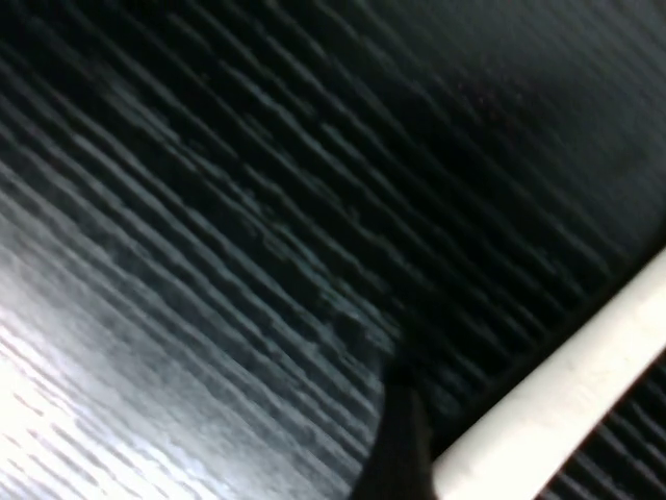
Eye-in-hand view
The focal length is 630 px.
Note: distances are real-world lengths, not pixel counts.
From pixel (449, 226) to pixel (472, 393) it is 1.3 inches.
From pixel (162, 435) to pixel (258, 365) it is 1.0 inches.
From pixel (531, 97) to pixel (447, 205) it is 0.9 inches.
The camera sees pixel (447, 205) at a depth of 4.6 inches.
In this image, the depth of pixel (541, 234) is roughly 4.7 inches.
From where the picture was taken, pixel (449, 226) is about 4.7 inches away.
